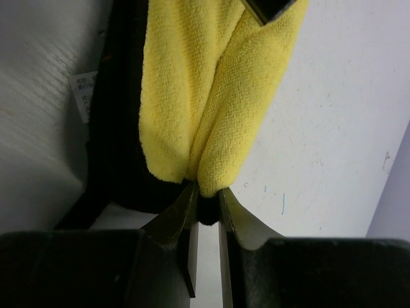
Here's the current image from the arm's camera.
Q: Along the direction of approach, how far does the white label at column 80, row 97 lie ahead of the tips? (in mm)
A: about 7 mm
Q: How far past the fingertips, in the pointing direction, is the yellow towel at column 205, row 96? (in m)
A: about 0.031 m
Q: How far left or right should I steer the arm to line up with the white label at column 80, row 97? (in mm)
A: 54 mm to the left
